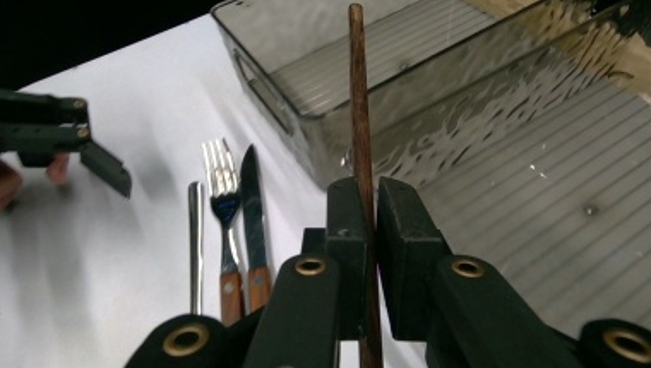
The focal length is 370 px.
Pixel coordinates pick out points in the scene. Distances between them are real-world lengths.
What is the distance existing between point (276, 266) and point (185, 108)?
0.18 m

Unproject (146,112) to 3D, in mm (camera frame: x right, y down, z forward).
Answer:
(-164, -66, 341)

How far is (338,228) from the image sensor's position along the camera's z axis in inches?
3.00

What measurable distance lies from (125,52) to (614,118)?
457 millimetres

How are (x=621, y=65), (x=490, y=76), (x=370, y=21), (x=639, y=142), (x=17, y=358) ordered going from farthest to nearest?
(x=370, y=21), (x=621, y=65), (x=639, y=142), (x=17, y=358), (x=490, y=76)

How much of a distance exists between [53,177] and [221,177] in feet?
0.35

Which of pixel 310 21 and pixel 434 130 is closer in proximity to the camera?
pixel 434 130

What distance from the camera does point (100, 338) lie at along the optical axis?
0.740ft

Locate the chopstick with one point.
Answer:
(360,94)

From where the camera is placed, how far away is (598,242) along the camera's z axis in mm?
217

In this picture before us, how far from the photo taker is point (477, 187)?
249 mm

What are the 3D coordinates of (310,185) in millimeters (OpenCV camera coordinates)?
(-10, 1, 269)

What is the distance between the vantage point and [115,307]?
0.24 metres

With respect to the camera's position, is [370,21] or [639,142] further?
[370,21]

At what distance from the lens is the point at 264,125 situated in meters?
0.31

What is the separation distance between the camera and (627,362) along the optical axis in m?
0.05

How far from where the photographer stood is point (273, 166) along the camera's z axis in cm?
28.4

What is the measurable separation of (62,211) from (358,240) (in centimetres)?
29.9
